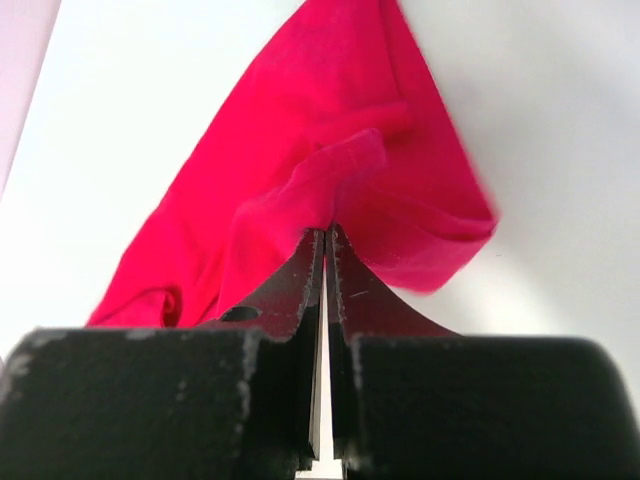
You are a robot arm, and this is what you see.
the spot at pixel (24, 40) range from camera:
42.1 cm
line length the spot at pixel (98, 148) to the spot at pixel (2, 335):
44.6 cm
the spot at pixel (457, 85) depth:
22.9 cm
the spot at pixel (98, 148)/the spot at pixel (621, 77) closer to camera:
the spot at pixel (621, 77)
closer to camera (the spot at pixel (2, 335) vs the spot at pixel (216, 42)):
the spot at pixel (216, 42)
